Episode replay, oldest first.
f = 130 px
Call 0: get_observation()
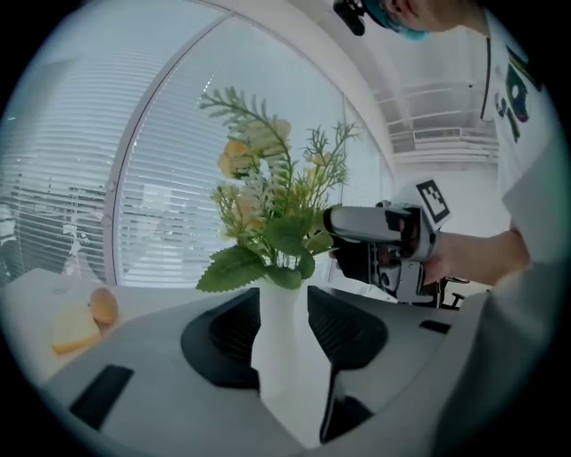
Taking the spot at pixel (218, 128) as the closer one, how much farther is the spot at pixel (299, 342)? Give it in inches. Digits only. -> 11.4
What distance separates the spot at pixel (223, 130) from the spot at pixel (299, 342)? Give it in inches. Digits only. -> 45.5
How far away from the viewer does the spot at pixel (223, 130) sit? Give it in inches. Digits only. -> 16.0
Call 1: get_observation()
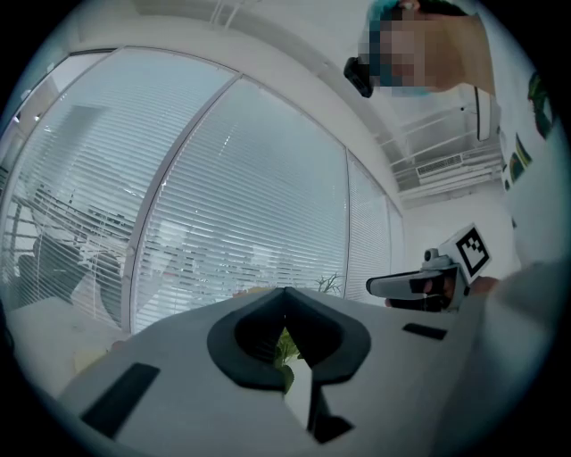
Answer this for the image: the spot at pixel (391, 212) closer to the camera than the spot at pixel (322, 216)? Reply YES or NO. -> NO
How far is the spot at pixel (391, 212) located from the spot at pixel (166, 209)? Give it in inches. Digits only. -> 101.8
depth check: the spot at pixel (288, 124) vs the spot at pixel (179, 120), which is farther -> spot at pixel (288, 124)
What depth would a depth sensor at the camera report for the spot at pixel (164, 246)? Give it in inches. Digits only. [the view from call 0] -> 13.4
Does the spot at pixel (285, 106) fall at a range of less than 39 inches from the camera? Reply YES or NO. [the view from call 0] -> YES
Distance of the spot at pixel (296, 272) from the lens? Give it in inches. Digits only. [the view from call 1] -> 25.6
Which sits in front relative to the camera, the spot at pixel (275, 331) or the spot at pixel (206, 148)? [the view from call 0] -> spot at pixel (206, 148)
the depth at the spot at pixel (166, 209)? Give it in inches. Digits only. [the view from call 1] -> 15.1
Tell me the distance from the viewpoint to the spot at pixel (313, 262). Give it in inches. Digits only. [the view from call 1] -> 28.4
